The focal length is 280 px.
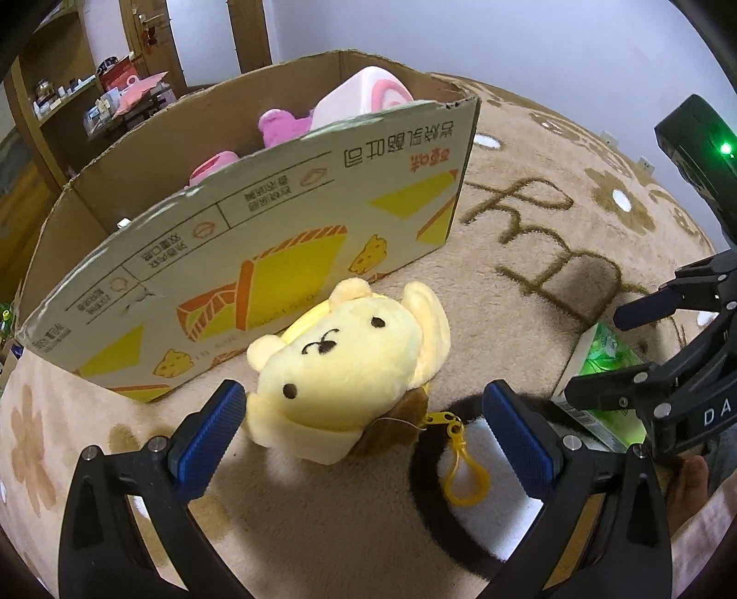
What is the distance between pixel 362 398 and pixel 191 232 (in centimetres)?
8.9

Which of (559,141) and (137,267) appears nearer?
(137,267)

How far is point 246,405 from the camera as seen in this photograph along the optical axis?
0.349 feet

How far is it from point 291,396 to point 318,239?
2.55 inches

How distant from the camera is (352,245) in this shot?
133 mm

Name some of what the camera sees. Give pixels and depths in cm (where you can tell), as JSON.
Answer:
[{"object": "green tissue pack", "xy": [602, 369]}, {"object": "open cardboard box", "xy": [277, 239], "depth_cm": 10.3}]

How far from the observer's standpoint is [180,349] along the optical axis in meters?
0.117

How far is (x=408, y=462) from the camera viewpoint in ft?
0.410

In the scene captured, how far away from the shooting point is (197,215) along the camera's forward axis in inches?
2.94

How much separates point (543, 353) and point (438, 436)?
0.083m

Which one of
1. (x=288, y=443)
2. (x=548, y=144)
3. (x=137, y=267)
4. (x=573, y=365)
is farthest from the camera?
(x=548, y=144)

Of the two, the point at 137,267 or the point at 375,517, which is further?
the point at 375,517

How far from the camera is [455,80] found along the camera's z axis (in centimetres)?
40.9

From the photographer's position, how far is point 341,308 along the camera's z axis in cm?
12.8

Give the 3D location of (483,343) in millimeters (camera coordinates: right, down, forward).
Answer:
(69, 25, 154)

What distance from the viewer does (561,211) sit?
0.203 metres

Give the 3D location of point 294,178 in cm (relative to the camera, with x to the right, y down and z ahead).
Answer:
(-2.3, -4.0, 8.6)

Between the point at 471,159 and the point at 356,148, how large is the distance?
0.205 m
